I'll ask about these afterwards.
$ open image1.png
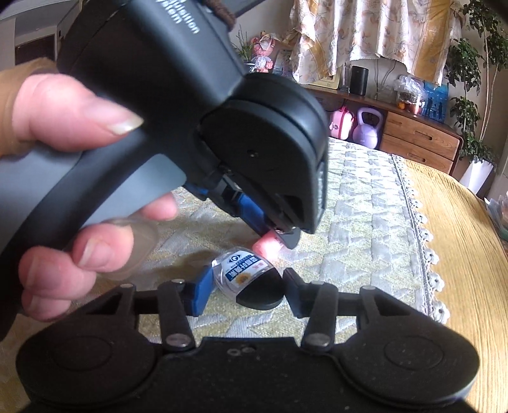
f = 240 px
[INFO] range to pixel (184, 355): 5 centimeters
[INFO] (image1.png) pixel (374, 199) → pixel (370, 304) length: 23 centimeters
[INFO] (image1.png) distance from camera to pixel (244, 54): 156 centimeters
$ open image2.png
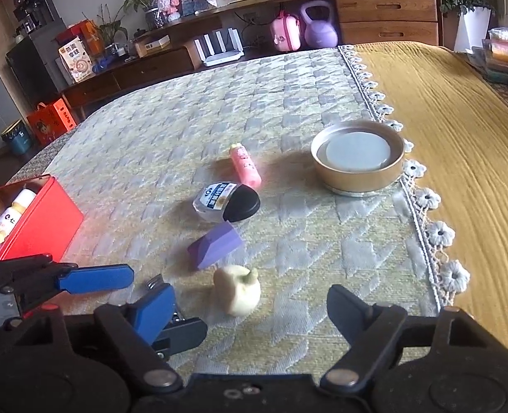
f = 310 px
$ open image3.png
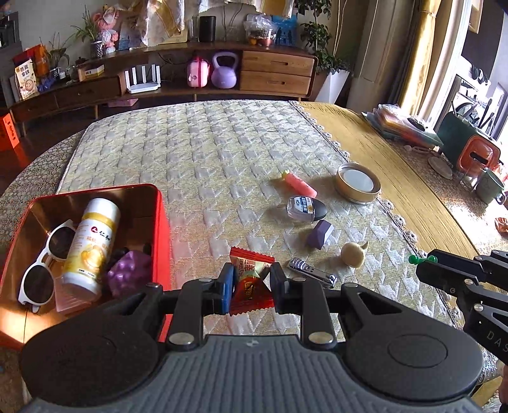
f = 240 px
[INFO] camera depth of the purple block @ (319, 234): 27 centimeters
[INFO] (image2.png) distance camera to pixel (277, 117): 34 centimeters
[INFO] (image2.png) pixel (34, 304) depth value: 15 centimeters
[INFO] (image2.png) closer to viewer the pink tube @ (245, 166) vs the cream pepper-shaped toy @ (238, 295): the cream pepper-shaped toy
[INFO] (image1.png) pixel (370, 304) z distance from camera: 7 centimeters
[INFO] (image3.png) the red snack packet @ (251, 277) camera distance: 14 centimeters
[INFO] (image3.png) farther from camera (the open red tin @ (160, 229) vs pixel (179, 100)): pixel (179, 100)
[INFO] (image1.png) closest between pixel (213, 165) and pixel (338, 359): pixel (338, 359)
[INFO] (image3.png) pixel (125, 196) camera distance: 23 centimeters
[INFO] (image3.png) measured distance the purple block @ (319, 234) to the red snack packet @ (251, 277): 15 centimeters
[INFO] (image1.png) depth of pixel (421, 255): 19 centimeters
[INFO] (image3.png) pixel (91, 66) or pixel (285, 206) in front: pixel (285, 206)
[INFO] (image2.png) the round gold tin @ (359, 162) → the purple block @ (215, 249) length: 12 centimeters
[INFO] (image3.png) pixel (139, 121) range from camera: 43 centimeters
